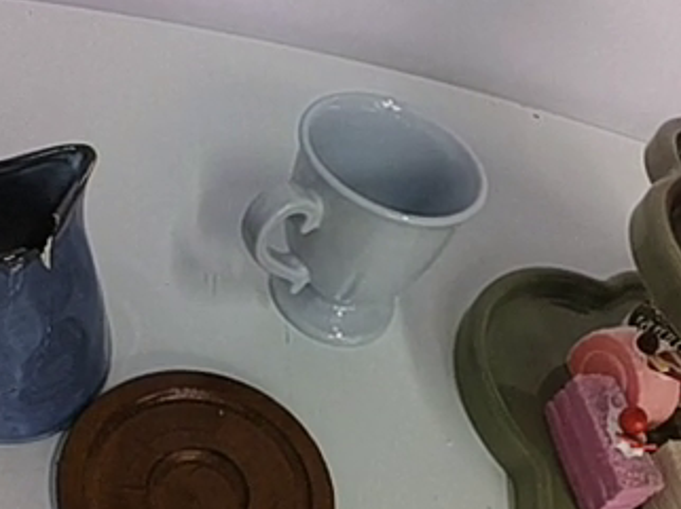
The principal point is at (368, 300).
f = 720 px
Input: With the camera at the origin and axes x right, y down, z forward, what are the coordinates of the pale mug in metres?
Output: (0.000, -0.036, 0.278)
